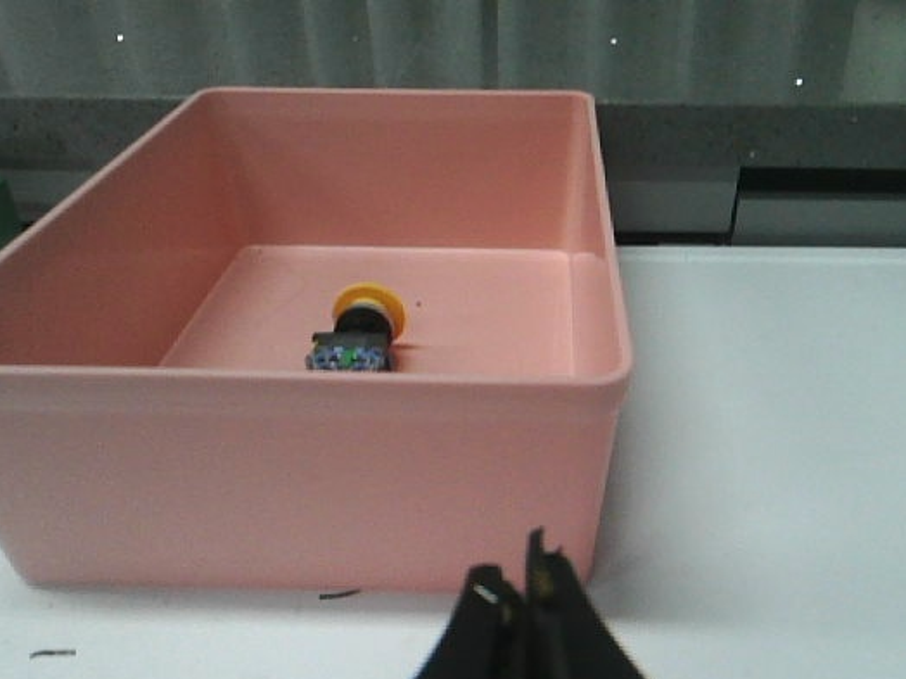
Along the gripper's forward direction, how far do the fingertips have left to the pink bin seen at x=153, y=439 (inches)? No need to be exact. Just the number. 6
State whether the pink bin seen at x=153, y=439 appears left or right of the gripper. left
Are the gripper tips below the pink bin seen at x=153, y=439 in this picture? yes
